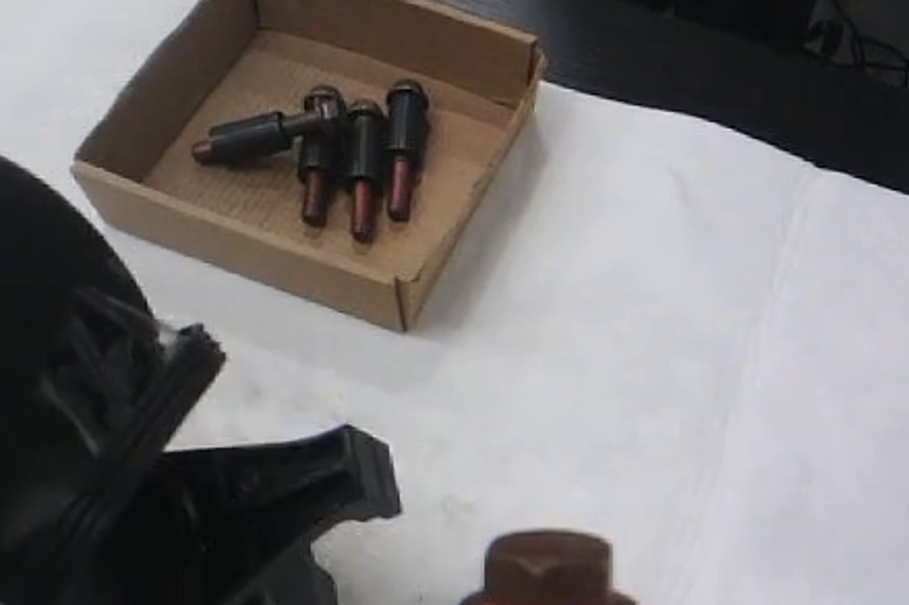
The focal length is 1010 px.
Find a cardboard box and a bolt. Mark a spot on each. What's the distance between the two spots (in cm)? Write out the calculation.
Cardboard box: at (247, 249), depth ≈ 43.2 cm
Bolt: at (549, 577), depth ≈ 11.1 cm
Offset in the image plane ≈ 15.4 cm
Depth offset = 43.2 - 11.1 = 32.1 cm
Distance = √(offset in the image plane² + depth offset²) = √(15.4² + 32.1²) = 35.6 cm
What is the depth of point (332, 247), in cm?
46.3
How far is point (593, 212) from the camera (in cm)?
48.5
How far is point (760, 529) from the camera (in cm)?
41.1
